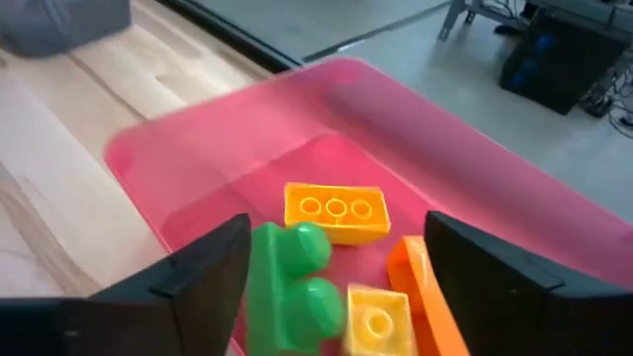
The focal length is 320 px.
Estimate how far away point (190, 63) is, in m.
0.330
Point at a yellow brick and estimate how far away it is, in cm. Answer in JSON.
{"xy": [376, 323], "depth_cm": 15.5}
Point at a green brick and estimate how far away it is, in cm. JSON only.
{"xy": [294, 290], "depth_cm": 14.9}
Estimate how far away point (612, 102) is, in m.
2.090
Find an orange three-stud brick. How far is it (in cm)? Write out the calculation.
Position in the image: (335, 212)
Opposite edges: (283, 211), (389, 218)
Size in pixels = sqrt((389 - 283)**2 + (218 - 211)**2) = 106 px
Actual size ~ 6.5 cm
Depth = focal length * actual size / size in pixels = 320 * 6.5 / 106 = 19.6 cm
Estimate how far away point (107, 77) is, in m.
0.294
